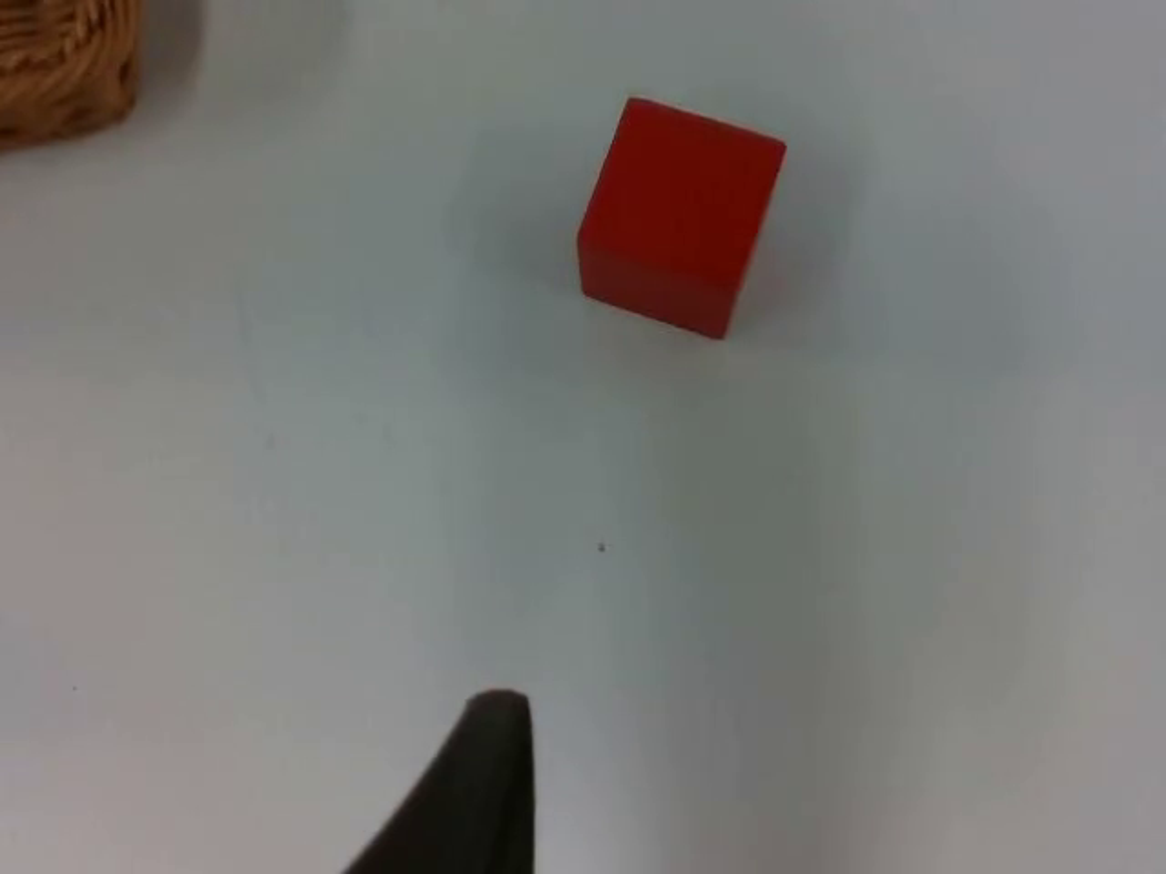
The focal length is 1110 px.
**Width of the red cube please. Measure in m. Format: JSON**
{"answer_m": 0.050}

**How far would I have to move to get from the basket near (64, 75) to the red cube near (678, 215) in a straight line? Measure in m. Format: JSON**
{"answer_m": 0.179}

